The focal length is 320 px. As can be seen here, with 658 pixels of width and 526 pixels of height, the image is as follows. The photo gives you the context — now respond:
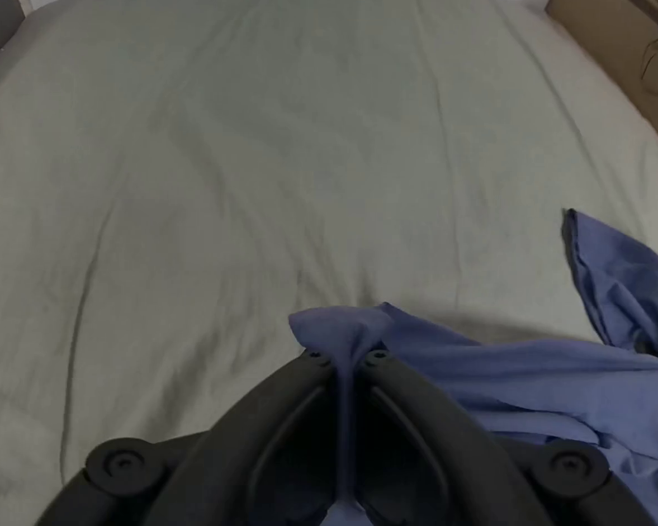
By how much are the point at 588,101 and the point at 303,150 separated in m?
0.50

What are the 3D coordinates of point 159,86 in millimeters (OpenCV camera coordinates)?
(-187, -178, 272)

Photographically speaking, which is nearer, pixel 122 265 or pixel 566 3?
pixel 122 265

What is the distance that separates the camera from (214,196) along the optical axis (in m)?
0.23

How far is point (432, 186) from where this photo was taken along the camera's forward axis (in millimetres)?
252

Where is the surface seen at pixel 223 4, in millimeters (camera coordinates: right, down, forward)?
(-172, -385, 358)

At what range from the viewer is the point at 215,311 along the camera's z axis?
19.8 cm

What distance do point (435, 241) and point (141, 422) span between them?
24.0 cm

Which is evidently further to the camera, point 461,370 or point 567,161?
point 567,161

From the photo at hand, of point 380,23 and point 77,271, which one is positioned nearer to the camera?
point 77,271

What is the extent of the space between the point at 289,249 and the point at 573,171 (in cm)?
32.8

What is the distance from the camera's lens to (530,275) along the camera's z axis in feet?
0.75

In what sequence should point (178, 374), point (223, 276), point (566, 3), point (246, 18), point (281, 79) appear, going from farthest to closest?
1. point (566, 3)
2. point (246, 18)
3. point (281, 79)
4. point (223, 276)
5. point (178, 374)

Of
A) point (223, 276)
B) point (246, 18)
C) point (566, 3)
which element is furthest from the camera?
point (566, 3)

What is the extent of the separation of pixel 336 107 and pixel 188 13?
1.042ft

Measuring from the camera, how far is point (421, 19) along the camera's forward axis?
0.39 m

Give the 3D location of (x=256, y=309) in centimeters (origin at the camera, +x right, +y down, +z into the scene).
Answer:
(-4.6, 3.1, 20.2)

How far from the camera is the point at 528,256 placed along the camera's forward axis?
23.5 cm

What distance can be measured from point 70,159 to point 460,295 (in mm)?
363

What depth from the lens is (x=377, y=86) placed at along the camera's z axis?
0.980 feet

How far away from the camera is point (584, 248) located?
0.774 ft

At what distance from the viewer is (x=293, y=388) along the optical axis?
8.3cm

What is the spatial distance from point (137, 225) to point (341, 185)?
0.16m
